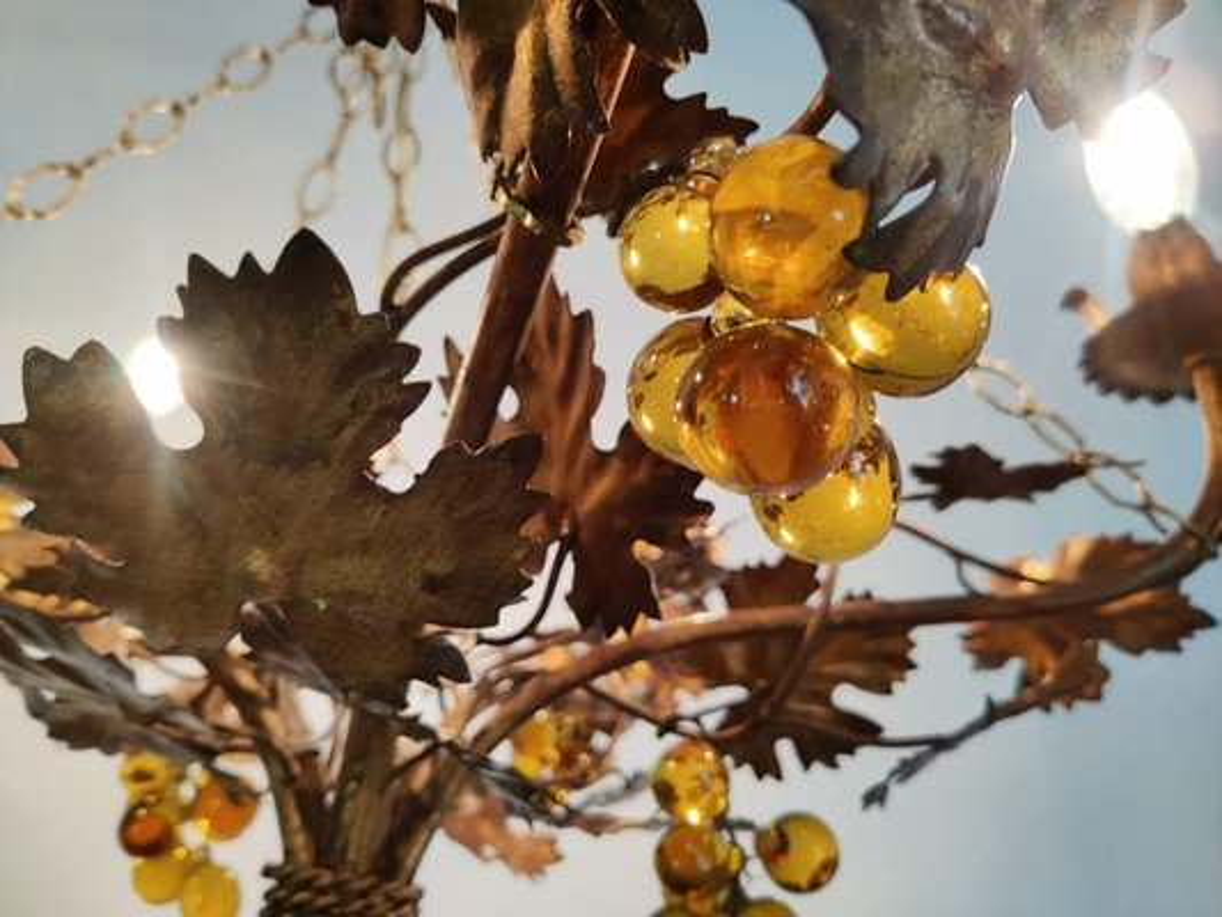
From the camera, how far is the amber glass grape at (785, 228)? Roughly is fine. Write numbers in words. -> two hundred ninety millimetres
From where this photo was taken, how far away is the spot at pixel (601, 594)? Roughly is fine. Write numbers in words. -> three hundred ninety-five millimetres
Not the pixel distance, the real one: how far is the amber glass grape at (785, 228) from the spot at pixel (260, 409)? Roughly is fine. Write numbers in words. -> one hundred millimetres
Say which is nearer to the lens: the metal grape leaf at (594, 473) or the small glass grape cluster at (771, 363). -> the small glass grape cluster
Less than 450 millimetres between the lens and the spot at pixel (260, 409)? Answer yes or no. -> yes
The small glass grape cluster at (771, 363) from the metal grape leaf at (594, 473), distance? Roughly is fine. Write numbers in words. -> one hundred millimetres
